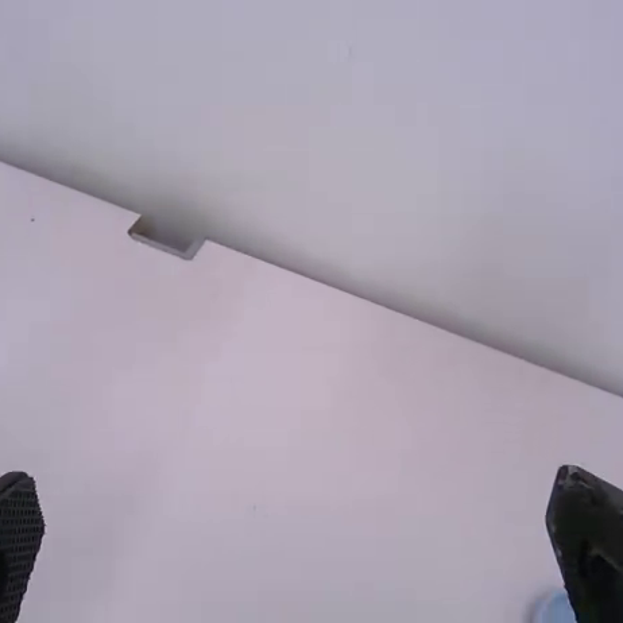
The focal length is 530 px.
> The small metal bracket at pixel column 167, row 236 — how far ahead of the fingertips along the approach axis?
Looks like 0.407 m.
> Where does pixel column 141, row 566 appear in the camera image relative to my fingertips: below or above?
Pixel column 141, row 566 appears below the fingertips in the camera image.
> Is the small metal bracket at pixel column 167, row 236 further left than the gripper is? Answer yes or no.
yes
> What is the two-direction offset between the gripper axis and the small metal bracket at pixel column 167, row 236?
It's 0.117 m left and 0.087 m down.
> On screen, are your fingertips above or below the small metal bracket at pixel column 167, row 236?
In the photo, the fingertips are below the small metal bracket at pixel column 167, row 236.
